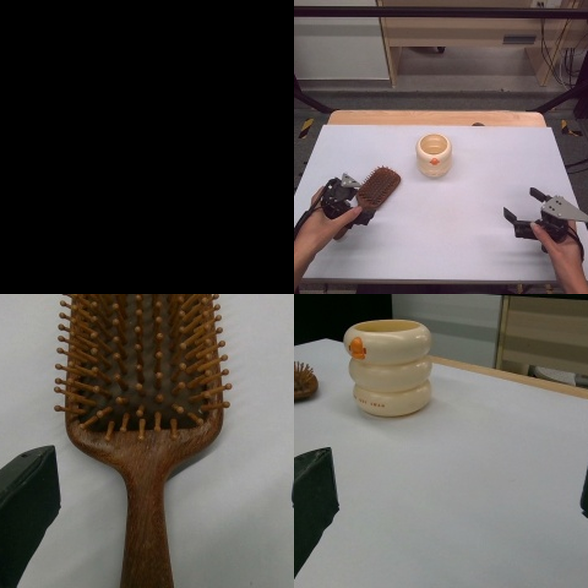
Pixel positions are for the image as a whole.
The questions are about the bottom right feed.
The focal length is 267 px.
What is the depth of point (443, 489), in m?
0.23
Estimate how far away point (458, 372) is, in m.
0.47
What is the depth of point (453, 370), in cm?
47.9
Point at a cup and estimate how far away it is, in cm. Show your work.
Position in the image: (387, 368)
Edges: (349, 369), (430, 366)
Span in the image = sqrt((430 - 349)**2 + (369 - 366)**2) = 81 px
True span ~ 9.5 cm
Depth = focal length * true span / span in the image = 267 * 9.5 / 81 = 31.3 cm
